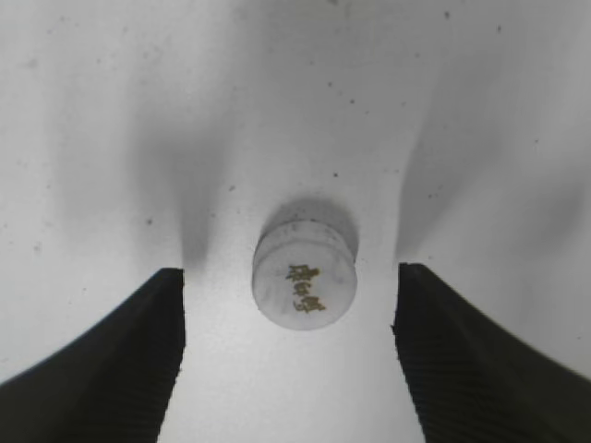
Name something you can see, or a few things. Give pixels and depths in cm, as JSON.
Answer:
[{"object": "white cap", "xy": [305, 278], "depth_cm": 11.9}]

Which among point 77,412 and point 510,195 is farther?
point 510,195

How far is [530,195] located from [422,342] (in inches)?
2.13

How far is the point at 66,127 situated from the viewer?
11.7cm

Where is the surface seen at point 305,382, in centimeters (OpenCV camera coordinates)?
(0.2, 5.9, 15.0)

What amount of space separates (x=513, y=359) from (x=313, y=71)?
0.075 metres

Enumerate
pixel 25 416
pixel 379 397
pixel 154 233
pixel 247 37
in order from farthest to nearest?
pixel 379 397 → pixel 154 233 → pixel 247 37 → pixel 25 416

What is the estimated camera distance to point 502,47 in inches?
4.29

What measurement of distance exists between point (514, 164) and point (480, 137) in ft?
0.041

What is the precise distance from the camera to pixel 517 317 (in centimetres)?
14.0

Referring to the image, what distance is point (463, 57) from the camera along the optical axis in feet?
0.360

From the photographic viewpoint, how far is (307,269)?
0.118m

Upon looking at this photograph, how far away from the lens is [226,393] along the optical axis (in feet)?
0.500

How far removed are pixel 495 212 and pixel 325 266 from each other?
0.164 ft

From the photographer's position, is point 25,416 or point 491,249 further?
point 491,249

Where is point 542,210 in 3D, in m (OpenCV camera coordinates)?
(0.067, 0.002, 0.126)

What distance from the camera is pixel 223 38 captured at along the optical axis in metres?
0.108

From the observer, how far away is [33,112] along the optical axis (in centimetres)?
11.5
